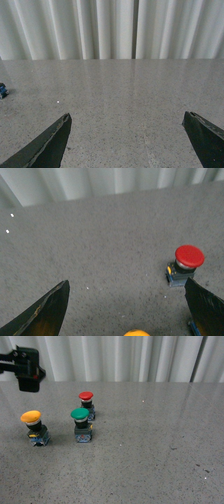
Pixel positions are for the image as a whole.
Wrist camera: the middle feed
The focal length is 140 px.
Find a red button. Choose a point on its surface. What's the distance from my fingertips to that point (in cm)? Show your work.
Where the fingertips would meet: at (124, 283), depth ≈ 10.2 cm
Red button: at (189, 255), depth ≈ 19.2 cm
Ahead = object depth - fingertip depth = 19.2 - 10.2 = 9.0 cm
Right of the fingertips ≈ 9.8 cm
Down from the fingertips ≈ -2.0 cm
Distance = √(ahead² + right² + down²) = √(9.0² + 9.8² + (-2.0)²) = 13.5 cm
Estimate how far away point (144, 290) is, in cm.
24.4
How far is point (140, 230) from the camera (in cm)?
34.1
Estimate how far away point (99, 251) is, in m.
0.311
